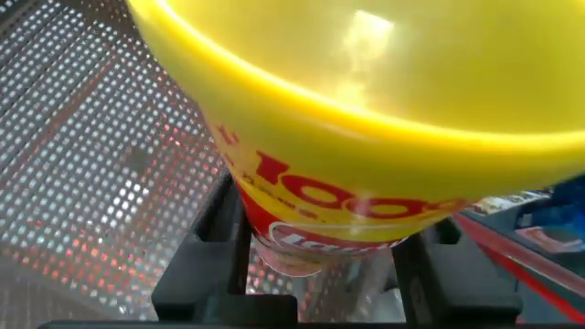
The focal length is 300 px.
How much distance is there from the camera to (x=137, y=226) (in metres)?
0.316

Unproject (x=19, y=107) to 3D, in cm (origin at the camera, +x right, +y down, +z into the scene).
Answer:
(-31.0, -7.0, 33.6)

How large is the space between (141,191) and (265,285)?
0.169 m

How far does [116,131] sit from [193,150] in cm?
9.1

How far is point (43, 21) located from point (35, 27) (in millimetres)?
12

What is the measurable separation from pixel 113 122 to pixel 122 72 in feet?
0.219

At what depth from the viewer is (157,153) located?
34.3 centimetres

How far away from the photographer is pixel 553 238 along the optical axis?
2.172ft

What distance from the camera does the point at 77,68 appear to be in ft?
1.176

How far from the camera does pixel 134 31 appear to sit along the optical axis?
0.377 m

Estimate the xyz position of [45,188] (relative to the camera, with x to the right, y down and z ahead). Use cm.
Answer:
(-26.4, 2.2, 31.6)

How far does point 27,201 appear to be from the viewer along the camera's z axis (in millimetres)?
310

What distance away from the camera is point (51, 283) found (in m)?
0.294

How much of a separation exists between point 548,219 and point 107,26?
2.910 feet

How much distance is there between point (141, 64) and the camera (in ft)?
1.224

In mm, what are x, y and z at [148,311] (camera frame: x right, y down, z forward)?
(-148, 148, 306)

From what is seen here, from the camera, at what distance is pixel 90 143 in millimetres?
335

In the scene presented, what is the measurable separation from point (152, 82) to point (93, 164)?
0.392 feet
